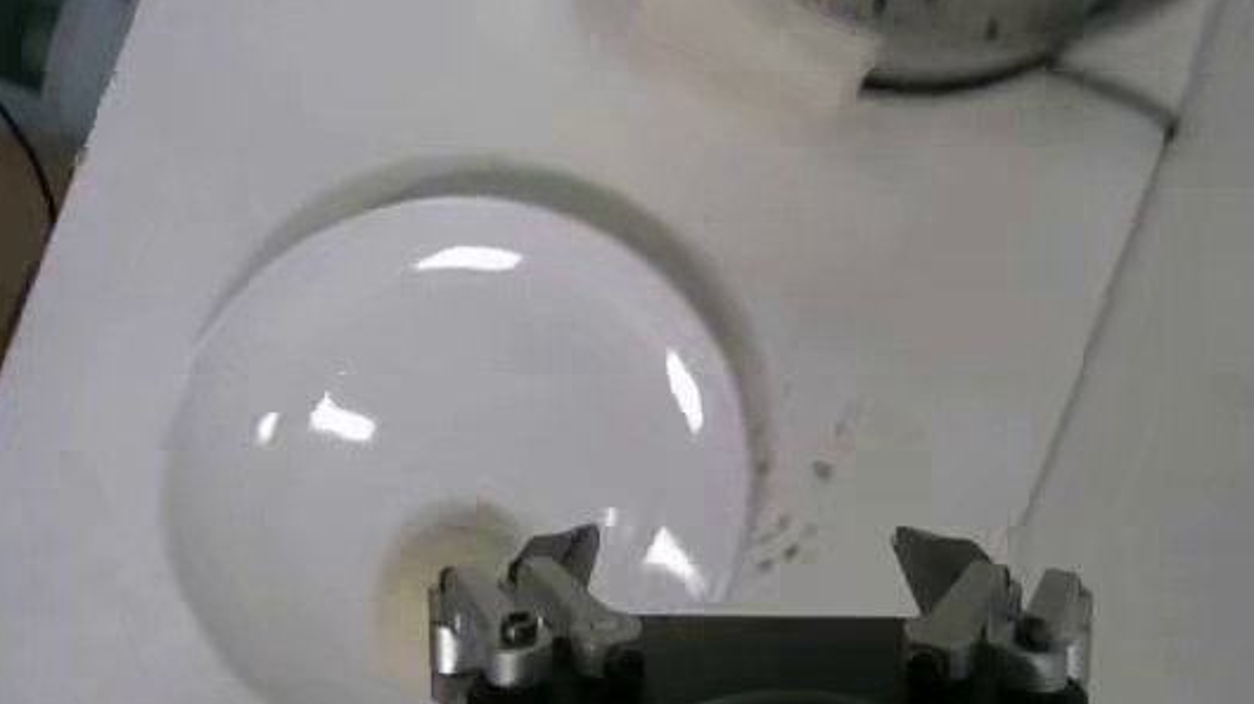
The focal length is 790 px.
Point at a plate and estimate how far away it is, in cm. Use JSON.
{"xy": [370, 368], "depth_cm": 42.9}
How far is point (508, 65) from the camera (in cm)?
43.7
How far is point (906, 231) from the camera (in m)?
0.49
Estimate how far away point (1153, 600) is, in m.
0.41
